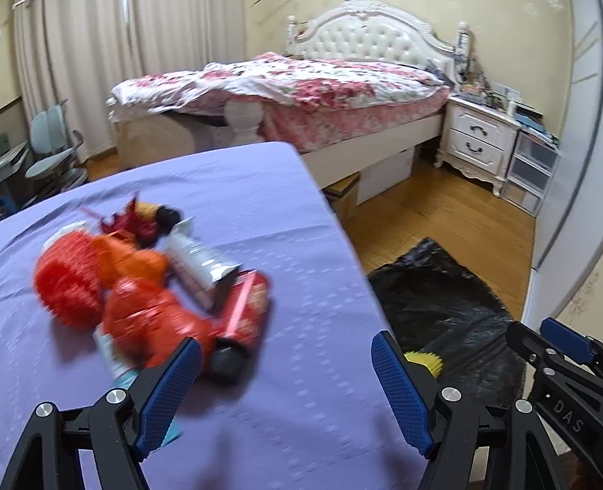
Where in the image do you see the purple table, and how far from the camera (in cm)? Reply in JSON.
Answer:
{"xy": [282, 439], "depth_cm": 11.2}

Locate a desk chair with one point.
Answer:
(55, 153)

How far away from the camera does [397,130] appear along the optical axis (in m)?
1.231

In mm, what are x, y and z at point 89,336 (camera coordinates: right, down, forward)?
(-157, 65, 154)

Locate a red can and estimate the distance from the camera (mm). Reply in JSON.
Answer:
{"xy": [248, 310], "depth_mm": 153}

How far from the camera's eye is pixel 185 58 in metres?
2.264

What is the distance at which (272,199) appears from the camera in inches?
10.99

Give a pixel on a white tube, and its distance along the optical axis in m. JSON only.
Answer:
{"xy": [199, 264], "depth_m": 0.177}

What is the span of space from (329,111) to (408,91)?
1.973 feet

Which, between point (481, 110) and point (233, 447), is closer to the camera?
point (233, 447)

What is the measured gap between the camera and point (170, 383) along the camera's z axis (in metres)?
0.076

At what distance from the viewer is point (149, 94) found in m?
0.890

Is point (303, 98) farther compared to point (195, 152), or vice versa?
point (195, 152)

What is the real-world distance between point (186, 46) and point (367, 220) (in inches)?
103.90

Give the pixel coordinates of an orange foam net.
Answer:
[66, 287]

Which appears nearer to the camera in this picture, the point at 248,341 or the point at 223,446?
the point at 223,446

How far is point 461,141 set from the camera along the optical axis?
5.181ft

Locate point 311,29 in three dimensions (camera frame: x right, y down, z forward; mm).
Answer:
(146, -2212, 2225)

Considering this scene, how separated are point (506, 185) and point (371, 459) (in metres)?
2.041

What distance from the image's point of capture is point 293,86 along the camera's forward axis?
0.708m

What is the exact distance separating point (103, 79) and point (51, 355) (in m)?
2.841

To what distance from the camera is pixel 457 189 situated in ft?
5.208
